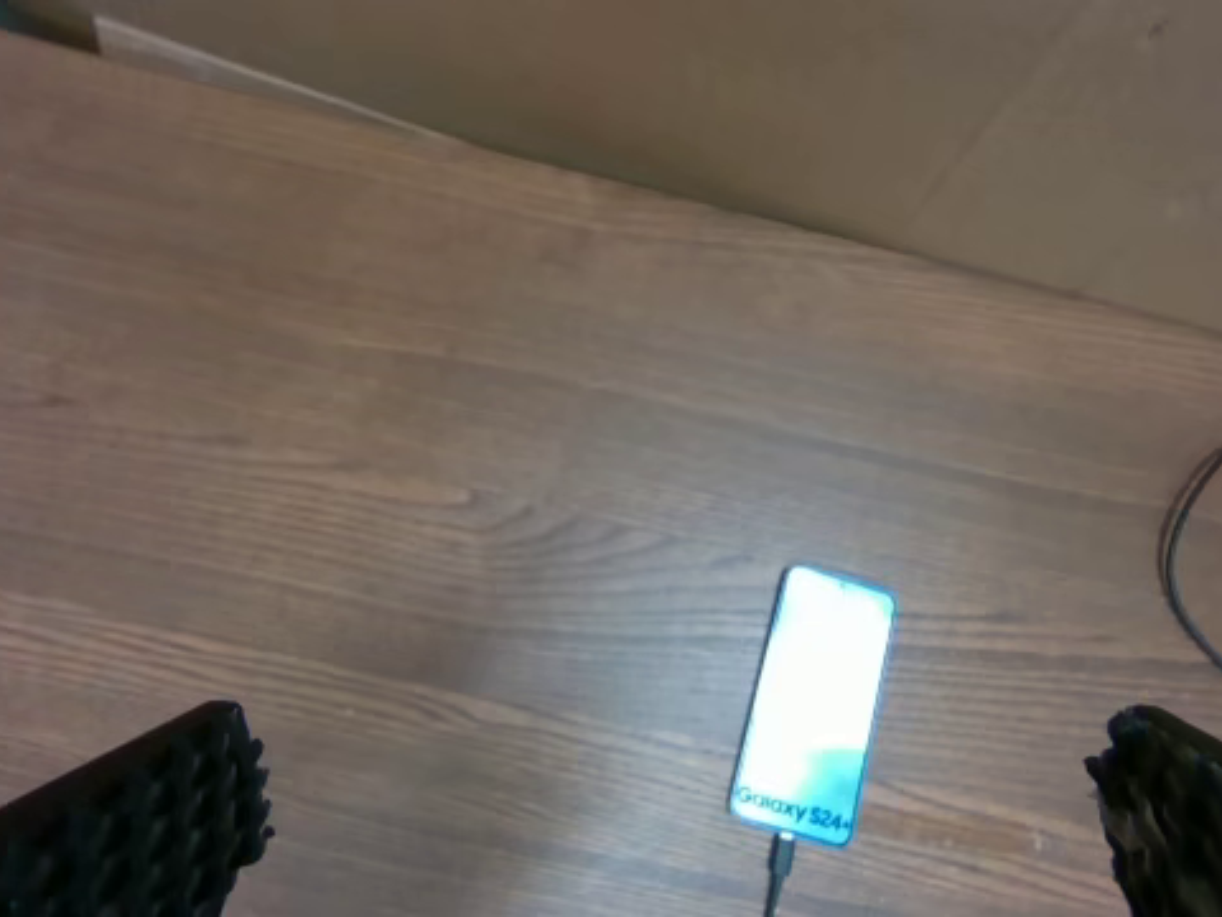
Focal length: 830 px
Looking at the picture, what's the actual width of the phone at pixel column 808, row 729? -> 76 millimetres
Estimate the camera's range to the phone at pixel column 808, row 729. -> 504 millimetres
What's the physical length of the phone at pixel column 808, row 729? -> 158 millimetres
